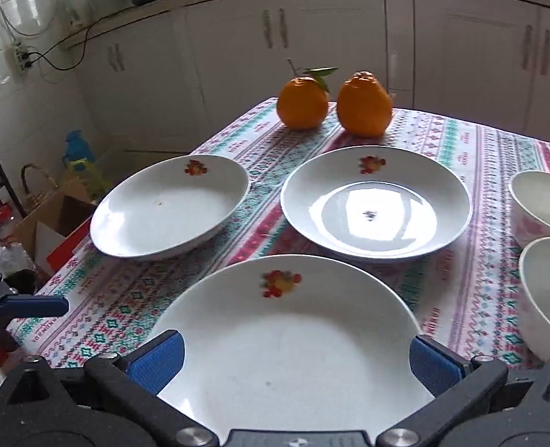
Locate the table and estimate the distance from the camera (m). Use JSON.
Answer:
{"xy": [489, 153], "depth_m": 0.424}

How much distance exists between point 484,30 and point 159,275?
1.046 meters

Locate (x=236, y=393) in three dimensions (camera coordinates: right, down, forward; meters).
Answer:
(-0.027, 0.111, 0.210)

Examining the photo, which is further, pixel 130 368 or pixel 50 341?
pixel 50 341

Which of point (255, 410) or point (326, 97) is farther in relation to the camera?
point (326, 97)

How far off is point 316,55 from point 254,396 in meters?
1.112

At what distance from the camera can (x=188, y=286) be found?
0.991 feet

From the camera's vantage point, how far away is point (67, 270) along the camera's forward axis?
0.343m

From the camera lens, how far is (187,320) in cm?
24.2

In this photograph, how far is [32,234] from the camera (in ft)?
3.098

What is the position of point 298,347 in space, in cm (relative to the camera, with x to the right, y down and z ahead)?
(1.6, 8.6, 23.4)

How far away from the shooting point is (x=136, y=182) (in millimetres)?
413

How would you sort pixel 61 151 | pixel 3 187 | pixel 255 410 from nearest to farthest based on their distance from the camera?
pixel 255 410 → pixel 3 187 → pixel 61 151

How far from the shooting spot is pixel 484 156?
0.416m

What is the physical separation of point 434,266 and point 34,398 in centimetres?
29.4

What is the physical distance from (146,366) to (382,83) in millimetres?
1133

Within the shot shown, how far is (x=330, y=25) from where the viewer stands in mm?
989

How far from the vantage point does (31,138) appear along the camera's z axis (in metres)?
1.430
